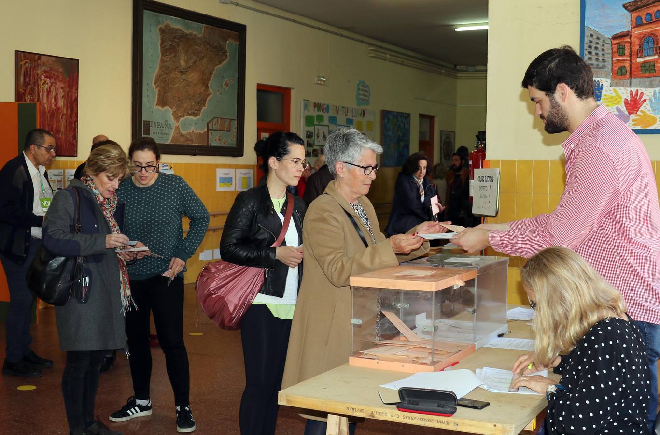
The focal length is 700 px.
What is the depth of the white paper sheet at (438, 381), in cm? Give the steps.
Edge pixels: (380, 386), (477, 377)
Actual size across the view ≈ 31.6 cm
Size in pixels = √((477 - 380)² + (386 - 377)²) = 97 px
Depth = focal length × actual size / size in pixels = 700 × 31.6 / 97 = 228.0 cm
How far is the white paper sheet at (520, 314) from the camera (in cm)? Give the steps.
Edge pixels: (506, 312), (533, 313)
Actual size across the view ≈ 14.1 cm
Size in pixels = √((533 - 506)² + (313 - 312)²) = 27 px
Depth = focal length × actual size / size in pixels = 700 × 14.1 / 27 = 365.6 cm
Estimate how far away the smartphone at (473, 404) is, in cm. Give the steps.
Edge pixels: (457, 400), (488, 405)
Actual size across the view ≈ 9.4 cm
Size in pixels = √((488 - 457)² + (405 - 400)²) = 31 px
Depth = focal length × actual size / size in pixels = 700 × 9.4 / 31 = 212.3 cm
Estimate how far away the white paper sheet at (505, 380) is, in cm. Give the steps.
Edge pixels: (475, 372), (546, 376)
Actual size across the view ≈ 24.1 cm
Size in pixels = √((546 - 475)² + (376 - 372)²) = 71 px
Depth = focal length × actual size / size in pixels = 700 × 24.1 / 71 = 237.6 cm
